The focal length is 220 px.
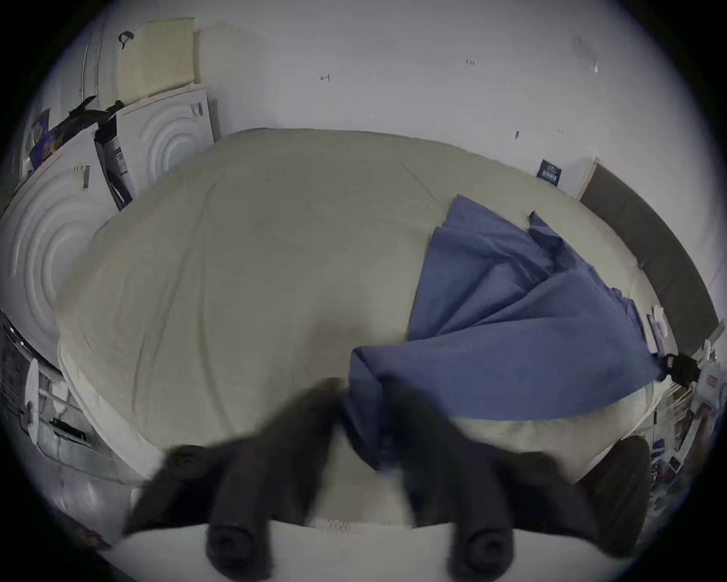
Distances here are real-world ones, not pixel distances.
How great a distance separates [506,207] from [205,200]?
64.3cm

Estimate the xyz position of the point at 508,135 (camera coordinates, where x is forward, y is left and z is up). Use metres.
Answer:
(0.731, -0.734, 0.796)

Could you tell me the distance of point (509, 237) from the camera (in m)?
0.294

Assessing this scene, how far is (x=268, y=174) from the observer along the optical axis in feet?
1.247

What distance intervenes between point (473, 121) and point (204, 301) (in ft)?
3.971

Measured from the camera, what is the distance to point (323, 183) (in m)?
0.356

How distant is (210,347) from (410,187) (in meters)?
0.411

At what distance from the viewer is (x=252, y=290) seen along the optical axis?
20.4 centimetres

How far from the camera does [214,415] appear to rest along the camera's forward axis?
0.422 ft

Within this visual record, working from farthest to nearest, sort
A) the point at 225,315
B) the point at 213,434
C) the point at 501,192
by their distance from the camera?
the point at 501,192
the point at 225,315
the point at 213,434

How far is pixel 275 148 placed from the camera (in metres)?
0.526

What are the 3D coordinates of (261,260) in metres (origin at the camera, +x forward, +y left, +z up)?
(0.229, 0.119, 0.037)

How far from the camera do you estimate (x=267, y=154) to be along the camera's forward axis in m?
0.484

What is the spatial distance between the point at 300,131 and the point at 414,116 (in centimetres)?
52.5

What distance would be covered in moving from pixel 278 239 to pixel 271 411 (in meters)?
0.198

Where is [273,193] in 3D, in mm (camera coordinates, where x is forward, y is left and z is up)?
(327, 155, 170)

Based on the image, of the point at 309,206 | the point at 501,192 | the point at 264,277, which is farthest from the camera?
the point at 501,192

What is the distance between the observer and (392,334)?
7.47 inches

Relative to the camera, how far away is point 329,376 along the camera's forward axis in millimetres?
162

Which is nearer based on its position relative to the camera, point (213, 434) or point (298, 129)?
point (213, 434)

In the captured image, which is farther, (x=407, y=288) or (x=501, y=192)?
(x=501, y=192)

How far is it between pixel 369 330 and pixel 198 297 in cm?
18.8
